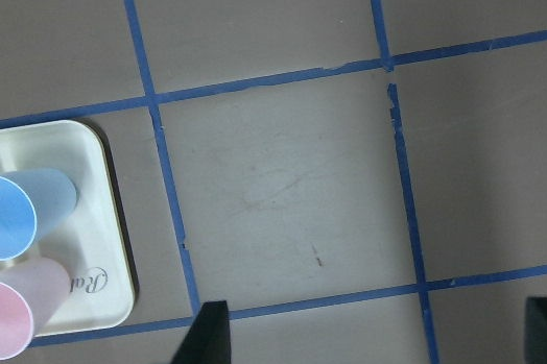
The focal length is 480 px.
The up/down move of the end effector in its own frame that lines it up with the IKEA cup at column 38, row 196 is 27 millimeters down.
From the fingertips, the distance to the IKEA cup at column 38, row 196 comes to 397 millimeters.
